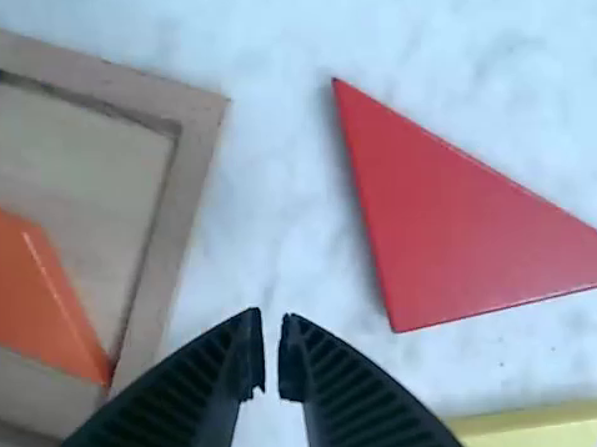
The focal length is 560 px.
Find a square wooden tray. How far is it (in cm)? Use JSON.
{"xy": [176, 225], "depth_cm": 14.9}
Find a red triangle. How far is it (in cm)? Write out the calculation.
Location: (456, 222)
Endpoints: (403, 333), (497, 171)
Size in the image = sqrt((497 - 403)^2 + (333 - 171)^2) = 187 px
True size ≈ 4.7 cm
Distance = focal length * true size / size in the image = 560 * 4.7 / 187 = 14.1 cm
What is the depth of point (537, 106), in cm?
14.2
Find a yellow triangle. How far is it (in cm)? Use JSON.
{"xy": [531, 441], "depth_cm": 15.1}
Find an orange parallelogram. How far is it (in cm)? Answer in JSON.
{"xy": [6, 279], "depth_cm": 15.4}
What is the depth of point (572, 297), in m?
0.151
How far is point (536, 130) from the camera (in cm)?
14.3
